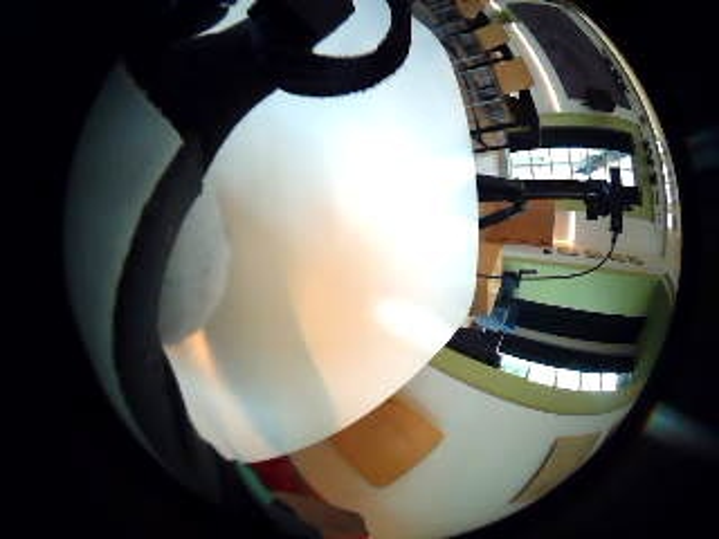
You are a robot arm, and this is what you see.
In this image, the depth of the spot at pixel (367, 236) is roughly sixteen centimetres.
Relative to the camera, the spot at pixel (286, 216) sits at a depth of eleven centimetres.
The depth of the spot at pixel (272, 302) is twelve centimetres.
The actual distance between the spot at pixel (347, 337) and the spot at pixel (286, 216) is close to thirteen centimetres.
